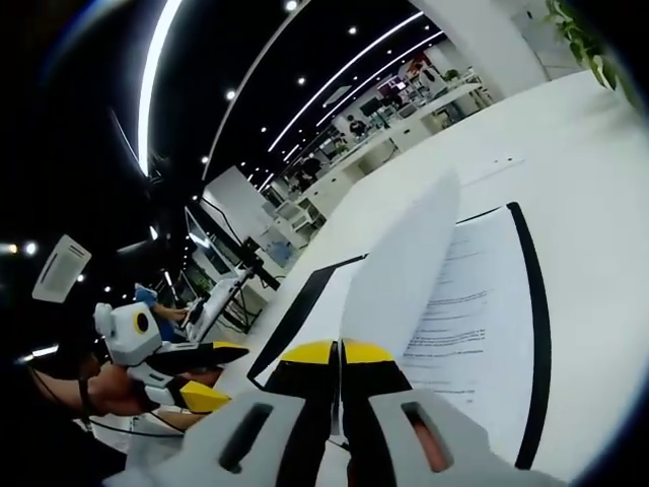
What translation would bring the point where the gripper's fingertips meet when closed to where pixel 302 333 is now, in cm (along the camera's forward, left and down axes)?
(23.8, 5.7, 9.2)

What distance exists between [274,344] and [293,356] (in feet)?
1.229

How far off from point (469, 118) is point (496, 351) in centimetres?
92.8

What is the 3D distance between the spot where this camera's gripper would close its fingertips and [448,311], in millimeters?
127

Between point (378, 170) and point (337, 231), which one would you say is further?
point (378, 170)

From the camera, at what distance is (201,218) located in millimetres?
524

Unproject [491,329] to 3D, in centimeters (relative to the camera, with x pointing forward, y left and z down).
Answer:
(13.4, -13.4, 6.8)

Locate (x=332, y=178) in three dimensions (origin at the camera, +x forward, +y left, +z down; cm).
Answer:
(271.7, 0.2, -92.3)

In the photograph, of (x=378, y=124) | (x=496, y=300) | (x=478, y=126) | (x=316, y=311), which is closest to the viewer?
(x=496, y=300)

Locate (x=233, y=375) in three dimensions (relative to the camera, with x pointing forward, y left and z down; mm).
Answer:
(417, 241, 312)

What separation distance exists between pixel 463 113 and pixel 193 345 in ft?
16.688

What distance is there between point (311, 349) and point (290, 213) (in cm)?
340.9

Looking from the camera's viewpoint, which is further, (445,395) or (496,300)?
(496,300)

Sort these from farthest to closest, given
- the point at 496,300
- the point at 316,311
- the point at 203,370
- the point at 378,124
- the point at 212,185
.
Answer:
the point at 378,124, the point at 212,185, the point at 316,311, the point at 203,370, the point at 496,300

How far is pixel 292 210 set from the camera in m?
3.318

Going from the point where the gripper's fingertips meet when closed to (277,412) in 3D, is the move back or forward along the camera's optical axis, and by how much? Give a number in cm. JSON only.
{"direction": "back", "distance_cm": 7.9}

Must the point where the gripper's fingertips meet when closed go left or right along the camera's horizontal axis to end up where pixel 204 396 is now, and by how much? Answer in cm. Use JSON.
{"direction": "left", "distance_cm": 11.5}

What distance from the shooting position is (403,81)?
11.623 ft

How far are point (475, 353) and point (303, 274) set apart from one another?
1.714 feet

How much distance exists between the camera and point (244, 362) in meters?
0.435

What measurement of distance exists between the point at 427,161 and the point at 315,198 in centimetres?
244.5

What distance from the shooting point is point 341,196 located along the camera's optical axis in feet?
8.823

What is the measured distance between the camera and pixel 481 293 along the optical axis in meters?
0.168

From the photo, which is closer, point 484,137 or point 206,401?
point 206,401

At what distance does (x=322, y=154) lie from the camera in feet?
17.497

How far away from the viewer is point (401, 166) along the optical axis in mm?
757

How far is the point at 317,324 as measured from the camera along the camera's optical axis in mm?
354
